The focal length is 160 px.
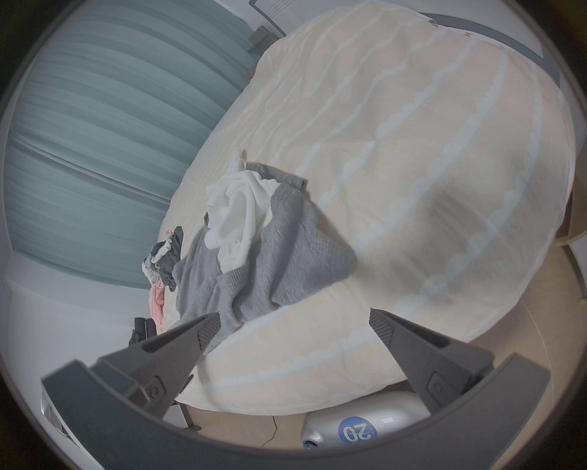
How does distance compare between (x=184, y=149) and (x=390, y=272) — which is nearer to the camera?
(x=390, y=272)

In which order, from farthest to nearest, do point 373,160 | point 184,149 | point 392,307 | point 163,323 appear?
point 184,149 → point 163,323 → point 373,160 → point 392,307

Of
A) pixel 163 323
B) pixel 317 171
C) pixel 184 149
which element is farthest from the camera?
pixel 184 149

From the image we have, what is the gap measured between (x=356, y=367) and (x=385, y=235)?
145 mm

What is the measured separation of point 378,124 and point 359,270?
184 millimetres

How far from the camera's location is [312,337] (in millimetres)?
166

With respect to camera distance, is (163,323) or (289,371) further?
(163,323)

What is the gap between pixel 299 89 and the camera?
11.62 inches

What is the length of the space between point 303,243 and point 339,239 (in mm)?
41

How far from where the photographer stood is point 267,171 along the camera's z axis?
0.926 feet

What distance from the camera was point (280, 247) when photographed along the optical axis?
179mm

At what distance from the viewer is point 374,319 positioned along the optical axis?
0.271 feet

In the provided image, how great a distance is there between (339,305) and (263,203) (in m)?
0.167

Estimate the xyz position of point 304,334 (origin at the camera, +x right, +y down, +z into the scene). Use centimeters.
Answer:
(1.3, 11.9, 17.2)

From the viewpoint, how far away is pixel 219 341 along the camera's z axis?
261 mm

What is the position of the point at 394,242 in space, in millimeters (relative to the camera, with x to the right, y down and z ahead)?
(99, 7, 138)

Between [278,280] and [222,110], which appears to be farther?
[222,110]

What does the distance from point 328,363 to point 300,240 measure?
148 mm

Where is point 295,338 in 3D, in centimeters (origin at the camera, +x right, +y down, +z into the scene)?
(0.3, 13.0, 17.7)

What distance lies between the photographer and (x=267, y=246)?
190 mm

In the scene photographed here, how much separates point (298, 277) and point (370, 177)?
140 mm

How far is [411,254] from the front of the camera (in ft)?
0.413

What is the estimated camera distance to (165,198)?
4.237 ft
